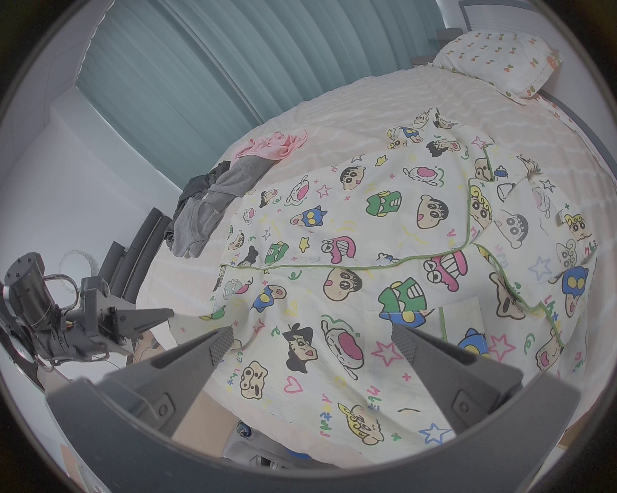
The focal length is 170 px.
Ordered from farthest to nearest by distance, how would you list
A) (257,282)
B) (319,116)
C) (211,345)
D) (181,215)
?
1. (319,116)
2. (181,215)
3. (257,282)
4. (211,345)

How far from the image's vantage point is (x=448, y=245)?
0.140 meters

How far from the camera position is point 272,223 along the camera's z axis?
290mm

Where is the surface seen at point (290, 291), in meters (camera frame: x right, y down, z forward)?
(-0.023, 0.057, 0.204)

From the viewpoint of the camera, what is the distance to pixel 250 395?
0.157 meters

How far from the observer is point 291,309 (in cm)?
19.3

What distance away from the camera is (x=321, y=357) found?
0.483 ft

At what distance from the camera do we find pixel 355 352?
0.138 meters

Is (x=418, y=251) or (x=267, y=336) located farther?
(x=267, y=336)

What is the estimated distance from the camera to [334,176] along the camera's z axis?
10.39 inches

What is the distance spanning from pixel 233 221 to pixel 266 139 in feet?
1.257

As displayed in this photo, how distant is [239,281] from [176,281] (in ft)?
1.042

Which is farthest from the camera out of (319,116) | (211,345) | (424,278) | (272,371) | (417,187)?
(319,116)

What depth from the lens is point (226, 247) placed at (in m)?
0.339

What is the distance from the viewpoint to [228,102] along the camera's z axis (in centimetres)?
105.7

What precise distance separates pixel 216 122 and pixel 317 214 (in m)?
1.713

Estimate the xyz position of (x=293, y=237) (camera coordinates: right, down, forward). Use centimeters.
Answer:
(-2.2, -1.3, 25.2)

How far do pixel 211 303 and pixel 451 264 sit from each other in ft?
1.219

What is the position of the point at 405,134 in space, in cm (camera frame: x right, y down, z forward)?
(17.1, -20.0, 23.6)

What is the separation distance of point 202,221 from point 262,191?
0.218m

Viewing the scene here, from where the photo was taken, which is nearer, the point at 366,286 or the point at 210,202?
the point at 366,286

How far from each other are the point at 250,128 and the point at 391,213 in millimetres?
1625

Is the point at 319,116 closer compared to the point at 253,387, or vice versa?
the point at 253,387
